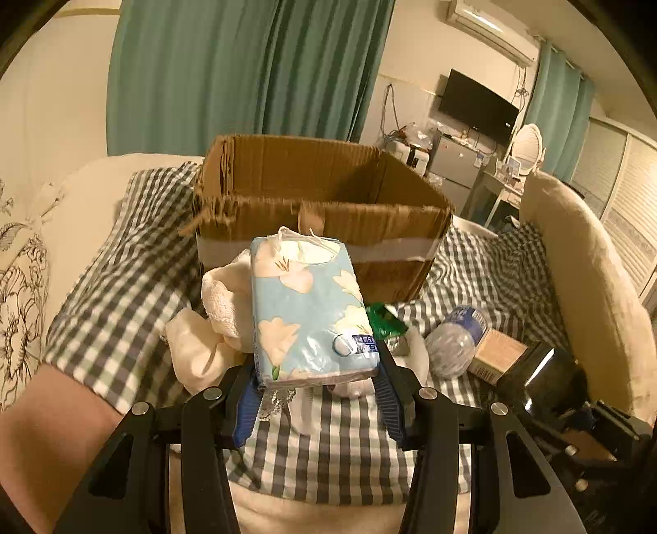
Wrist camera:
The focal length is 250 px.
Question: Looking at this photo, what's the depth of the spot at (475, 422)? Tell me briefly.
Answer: The spot at (475, 422) appears at a camera distance of 6.3 centimeters.

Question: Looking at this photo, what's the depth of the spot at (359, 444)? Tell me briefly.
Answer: The spot at (359, 444) appears at a camera distance of 19.5 centimeters.

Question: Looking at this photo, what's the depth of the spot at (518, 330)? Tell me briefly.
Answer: The spot at (518, 330) appears at a camera distance of 30.6 centimeters.

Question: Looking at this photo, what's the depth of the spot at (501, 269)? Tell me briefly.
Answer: The spot at (501, 269) appears at a camera distance of 44.8 centimeters.

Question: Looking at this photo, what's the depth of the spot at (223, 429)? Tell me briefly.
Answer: The spot at (223, 429) appears at a camera distance of 6.3 centimeters.

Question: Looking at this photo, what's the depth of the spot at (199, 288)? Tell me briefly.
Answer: The spot at (199, 288) appears at a camera distance of 26.8 centimeters.

